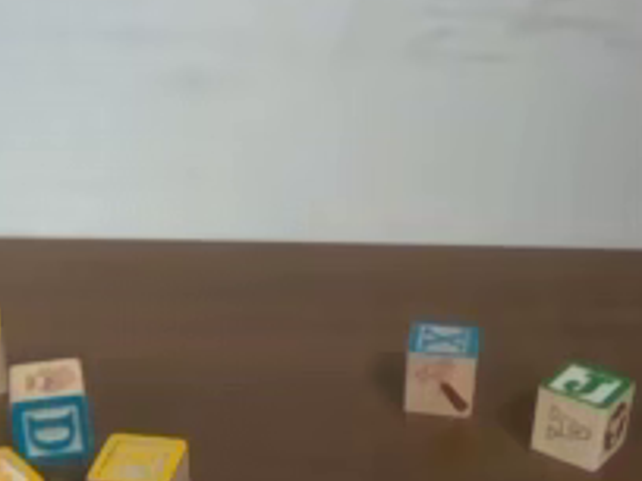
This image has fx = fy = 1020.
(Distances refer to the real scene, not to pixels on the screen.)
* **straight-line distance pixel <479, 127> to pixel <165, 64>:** 0.185 meters
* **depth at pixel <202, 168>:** 0.622 meters
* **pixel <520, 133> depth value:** 0.610 meters
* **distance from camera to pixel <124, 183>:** 0.628 meters
